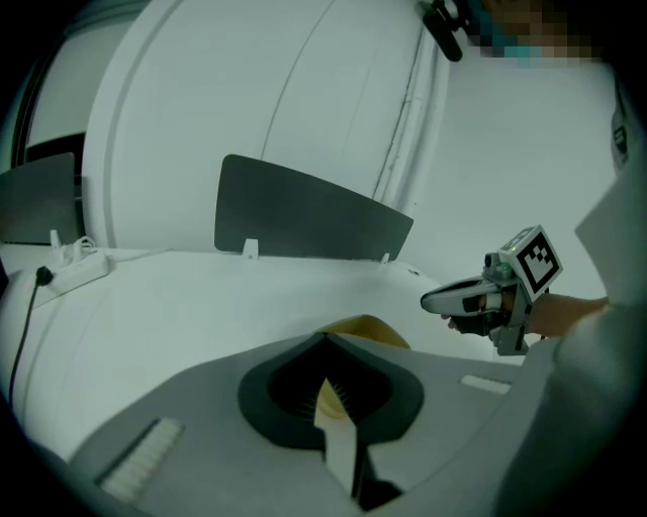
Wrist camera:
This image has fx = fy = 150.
How far from the camera would you say the container located at (x=366, y=328) is? Answer: The container located at (x=366, y=328) sits about 25.7 centimeters away.
Which of the dark panel located at (x=304, y=217) and the point at (x=297, y=307) is at the front, depth-wise? Answer: The point at (x=297, y=307) is closer to the camera.
Estimate the distance between the camera and the point at (x=354, y=277). Answer: Roughly 49.3 centimeters.
closer one? the point at (x=264, y=285) / the point at (x=336, y=150) Answer: Closer: the point at (x=264, y=285)
Which sits in front relative to the camera, the point at (x=354, y=118) or the point at (x=456, y=256)? Answer: The point at (x=354, y=118).
How far into the scene is the point at (x=394, y=206), counting from the camera? Answer: Maybe 75.0 centimeters.
Can you estimate how far the container located at (x=366, y=328) is from the point at (x=297, y=307)? Answer: Around 13.7 centimeters.
